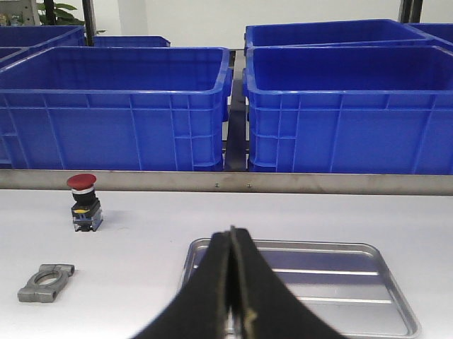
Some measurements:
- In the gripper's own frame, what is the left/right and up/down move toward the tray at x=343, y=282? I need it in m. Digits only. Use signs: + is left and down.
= [-0.129, 0.194]
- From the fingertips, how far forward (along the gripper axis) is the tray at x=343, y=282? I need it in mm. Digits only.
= 224
